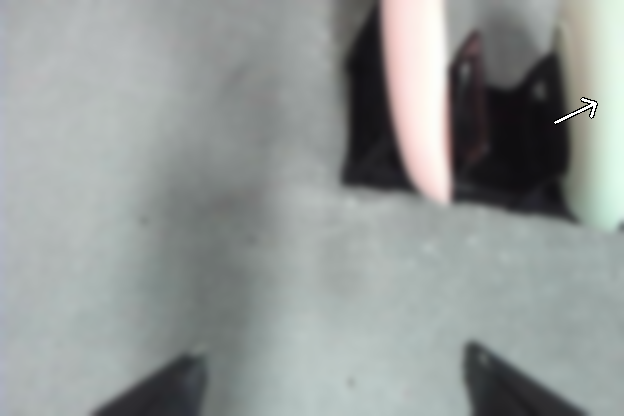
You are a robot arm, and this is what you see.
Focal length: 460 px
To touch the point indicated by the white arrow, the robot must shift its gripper 0.155m to the right, 0.053m up and 0.190m forward.
